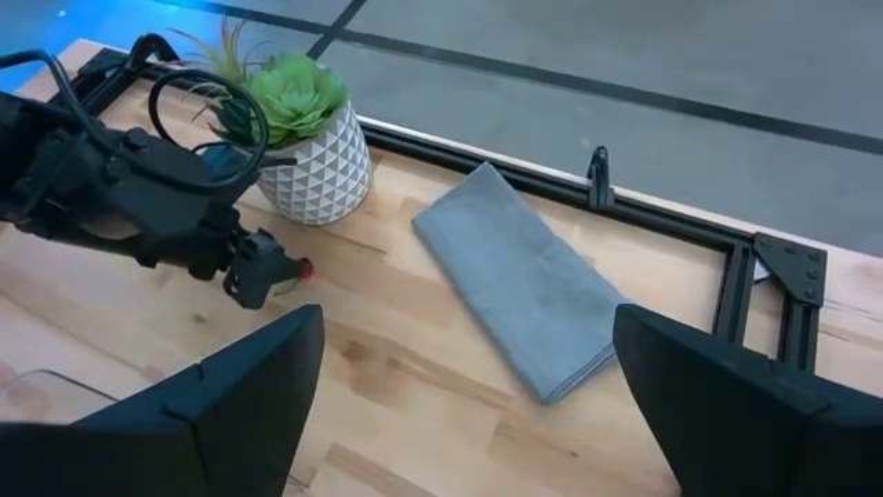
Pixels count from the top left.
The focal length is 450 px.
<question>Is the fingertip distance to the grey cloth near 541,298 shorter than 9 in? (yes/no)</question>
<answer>no</answer>
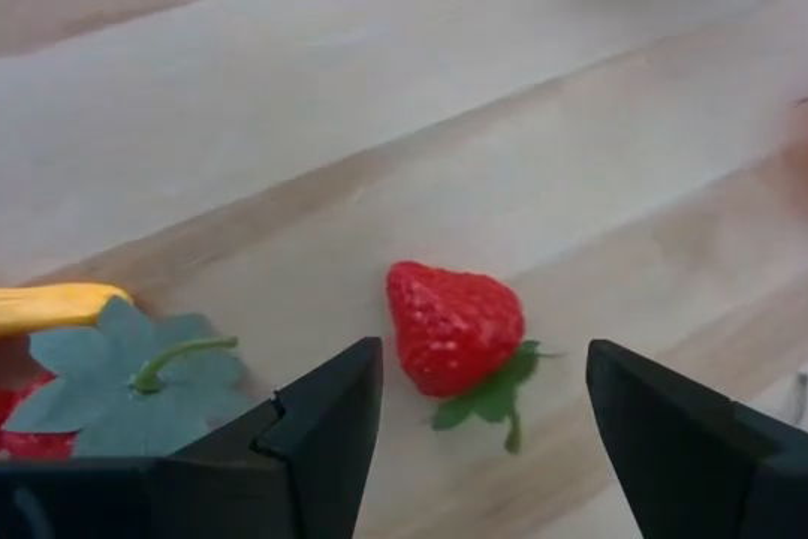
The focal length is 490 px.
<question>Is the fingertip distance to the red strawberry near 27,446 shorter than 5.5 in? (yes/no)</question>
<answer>yes</answer>
